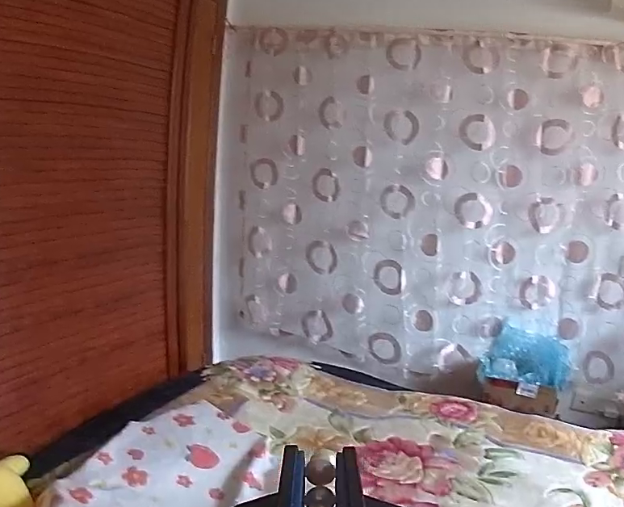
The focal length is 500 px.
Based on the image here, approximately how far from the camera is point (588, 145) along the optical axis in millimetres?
1708

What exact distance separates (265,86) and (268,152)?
1.048 feet

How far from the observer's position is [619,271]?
1.70 meters

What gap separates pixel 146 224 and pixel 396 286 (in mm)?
1166

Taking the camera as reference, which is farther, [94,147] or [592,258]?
[592,258]

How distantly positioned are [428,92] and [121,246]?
1.38m

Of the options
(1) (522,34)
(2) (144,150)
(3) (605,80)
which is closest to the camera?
(2) (144,150)

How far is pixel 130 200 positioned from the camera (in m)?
1.21

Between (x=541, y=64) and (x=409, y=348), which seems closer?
(x=541, y=64)

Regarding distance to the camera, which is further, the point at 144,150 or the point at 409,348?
the point at 409,348

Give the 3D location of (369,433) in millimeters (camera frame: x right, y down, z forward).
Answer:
(148, 460, 1212)

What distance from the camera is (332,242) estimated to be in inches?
86.72

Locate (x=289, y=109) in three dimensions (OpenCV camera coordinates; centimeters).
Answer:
(-10.3, -66.3, 221.6)

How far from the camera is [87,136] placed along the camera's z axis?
41.54 inches

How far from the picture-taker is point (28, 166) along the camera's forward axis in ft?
3.00

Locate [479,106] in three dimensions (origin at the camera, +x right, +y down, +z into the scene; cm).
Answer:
(66.5, -61.5, 187.8)

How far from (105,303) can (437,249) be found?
1.35 metres

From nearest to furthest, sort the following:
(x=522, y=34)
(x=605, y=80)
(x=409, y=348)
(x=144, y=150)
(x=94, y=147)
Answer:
(x=94, y=147) < (x=144, y=150) < (x=605, y=80) < (x=522, y=34) < (x=409, y=348)

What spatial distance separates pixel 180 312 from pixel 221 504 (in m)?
0.68

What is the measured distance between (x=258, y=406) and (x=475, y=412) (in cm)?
60.4

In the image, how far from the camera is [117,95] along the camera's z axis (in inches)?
44.07

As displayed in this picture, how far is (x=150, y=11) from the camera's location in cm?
116.6

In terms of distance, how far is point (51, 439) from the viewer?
99.1 cm
